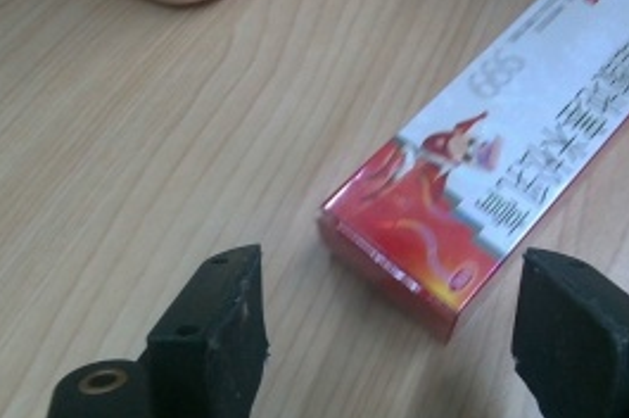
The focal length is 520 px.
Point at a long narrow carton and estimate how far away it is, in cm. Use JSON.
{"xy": [433, 212], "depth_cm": 11.5}
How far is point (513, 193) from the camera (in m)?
0.115
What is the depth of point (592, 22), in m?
0.134
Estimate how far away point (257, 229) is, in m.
0.145
